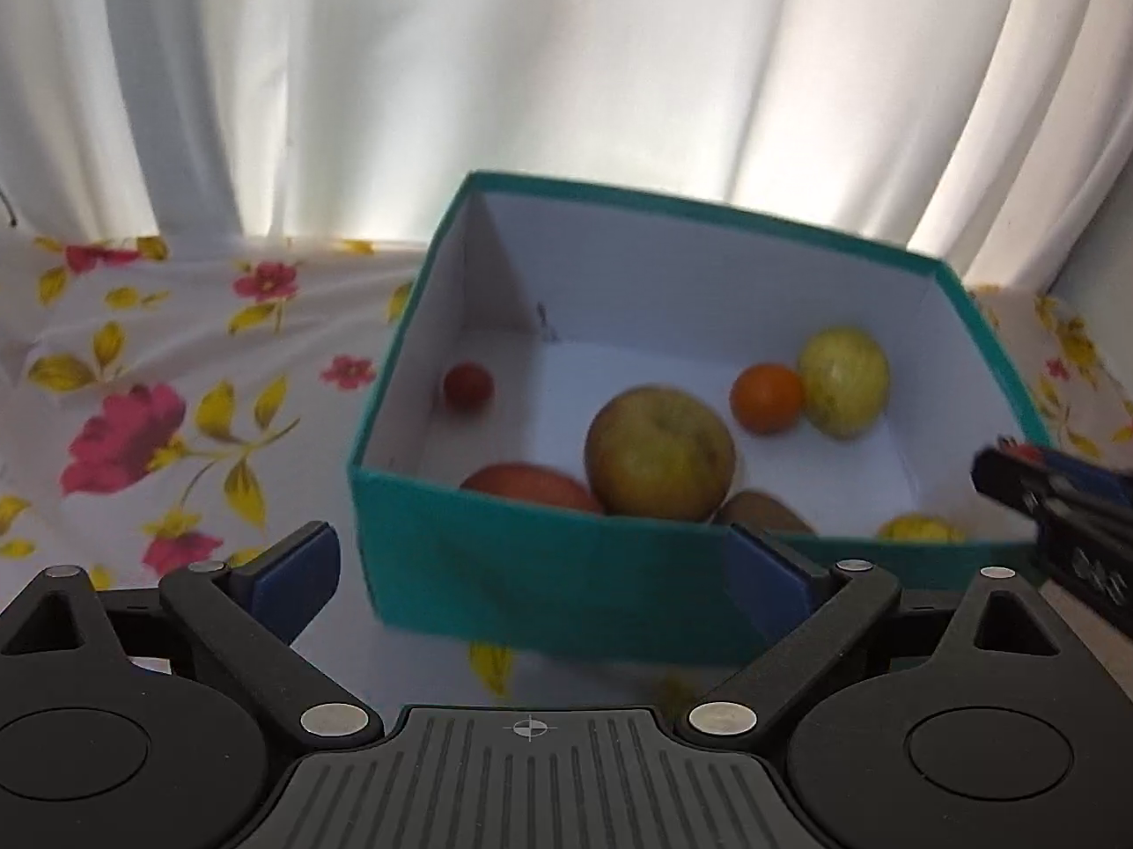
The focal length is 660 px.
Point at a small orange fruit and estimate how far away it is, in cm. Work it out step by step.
Location: (768, 394)
Endpoints: (766, 363), (766, 434)
Size in the image = 434 − 363 = 71 px
Physical size ≈ 3.9 cm
Depth = focal length × physical size / size in the image = 660 × 3.9 / 71 = 36.3 cm
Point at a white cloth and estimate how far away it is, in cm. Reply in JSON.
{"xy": [885, 13], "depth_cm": 34.2}
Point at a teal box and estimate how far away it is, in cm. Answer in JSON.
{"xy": [581, 291], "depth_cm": 38.1}
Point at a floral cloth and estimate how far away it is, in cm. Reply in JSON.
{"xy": [141, 410], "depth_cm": 33.2}
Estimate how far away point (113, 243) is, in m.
0.410
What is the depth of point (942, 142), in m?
0.407
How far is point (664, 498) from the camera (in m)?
0.272
